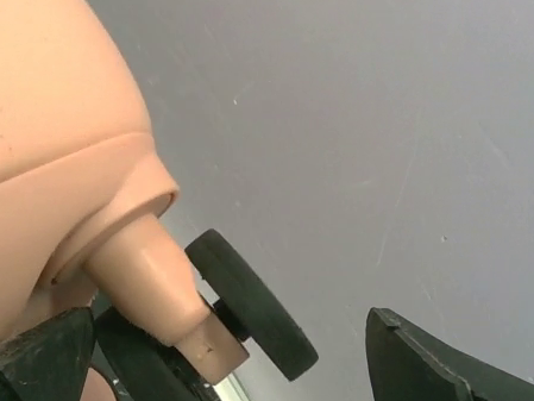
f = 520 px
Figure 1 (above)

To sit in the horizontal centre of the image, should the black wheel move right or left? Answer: right
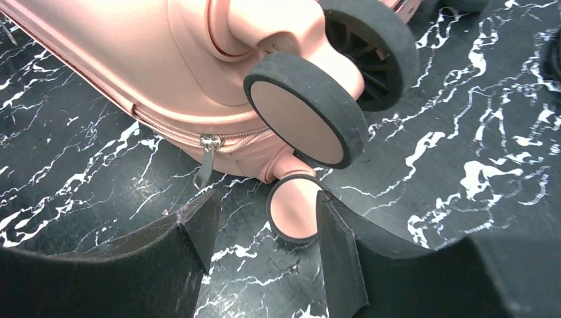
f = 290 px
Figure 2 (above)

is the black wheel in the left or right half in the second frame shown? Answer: right
